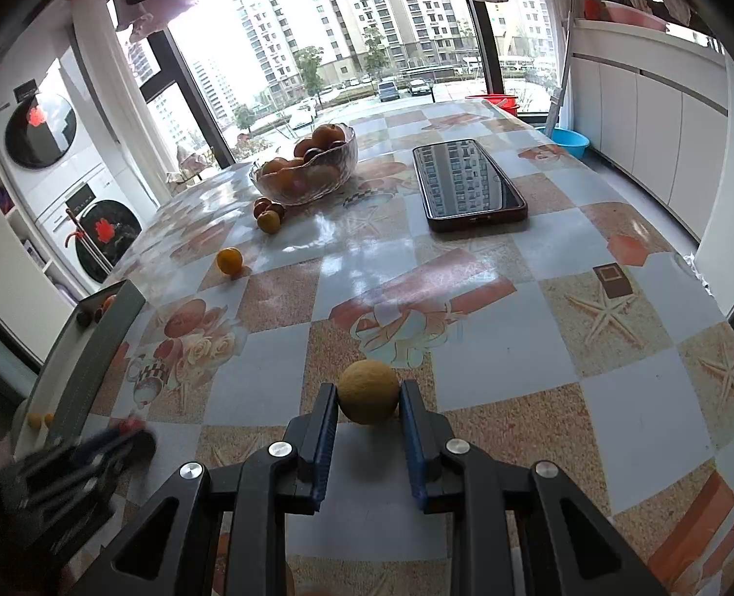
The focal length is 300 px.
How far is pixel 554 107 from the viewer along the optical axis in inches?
44.86

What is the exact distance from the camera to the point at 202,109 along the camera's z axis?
1.378 metres

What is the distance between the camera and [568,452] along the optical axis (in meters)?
0.087

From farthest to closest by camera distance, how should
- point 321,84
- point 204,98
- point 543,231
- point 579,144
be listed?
1. point 321,84
2. point 204,98
3. point 579,144
4. point 543,231

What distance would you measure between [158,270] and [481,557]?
42.7cm

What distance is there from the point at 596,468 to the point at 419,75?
3278 mm

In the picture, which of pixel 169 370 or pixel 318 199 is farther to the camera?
pixel 318 199

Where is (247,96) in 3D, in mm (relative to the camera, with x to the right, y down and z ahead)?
(-1157, -1997, 2269)

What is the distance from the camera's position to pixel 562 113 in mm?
1275

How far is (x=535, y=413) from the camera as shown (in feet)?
0.339

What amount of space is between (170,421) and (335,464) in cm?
12.2

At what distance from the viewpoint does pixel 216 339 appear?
192 millimetres

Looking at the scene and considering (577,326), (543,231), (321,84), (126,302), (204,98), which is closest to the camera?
(577,326)

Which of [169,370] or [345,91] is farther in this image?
[345,91]

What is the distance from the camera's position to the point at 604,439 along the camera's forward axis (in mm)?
83

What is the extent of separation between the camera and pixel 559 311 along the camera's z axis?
13.1 cm

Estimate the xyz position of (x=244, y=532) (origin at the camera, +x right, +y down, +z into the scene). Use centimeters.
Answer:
(-2.5, 4.7, 4.3)

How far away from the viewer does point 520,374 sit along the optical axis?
117 mm

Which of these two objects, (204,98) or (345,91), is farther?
(345,91)

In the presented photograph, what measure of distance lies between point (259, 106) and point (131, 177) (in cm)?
152.2

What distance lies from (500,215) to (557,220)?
0.044 metres

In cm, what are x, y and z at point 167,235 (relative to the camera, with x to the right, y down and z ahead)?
(-33.7, -11.2, 42.0)

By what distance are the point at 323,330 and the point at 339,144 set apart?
221mm
